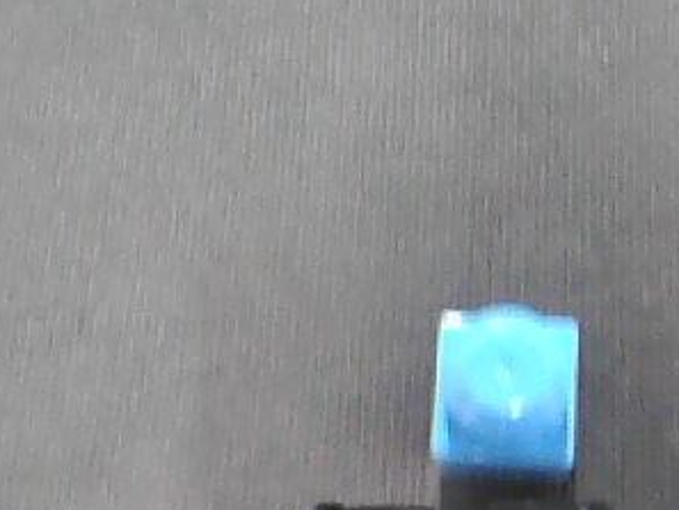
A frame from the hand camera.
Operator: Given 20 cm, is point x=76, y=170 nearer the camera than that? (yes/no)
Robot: no
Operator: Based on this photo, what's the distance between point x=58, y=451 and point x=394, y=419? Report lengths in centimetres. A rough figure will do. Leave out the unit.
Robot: 8
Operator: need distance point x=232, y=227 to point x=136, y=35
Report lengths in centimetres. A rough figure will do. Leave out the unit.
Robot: 6
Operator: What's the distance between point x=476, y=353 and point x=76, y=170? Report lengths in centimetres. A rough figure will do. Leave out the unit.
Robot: 12
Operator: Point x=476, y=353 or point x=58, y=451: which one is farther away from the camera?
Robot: point x=58, y=451
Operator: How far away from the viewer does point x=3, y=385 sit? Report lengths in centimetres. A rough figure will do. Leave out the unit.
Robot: 30
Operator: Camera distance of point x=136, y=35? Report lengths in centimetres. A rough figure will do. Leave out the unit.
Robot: 32
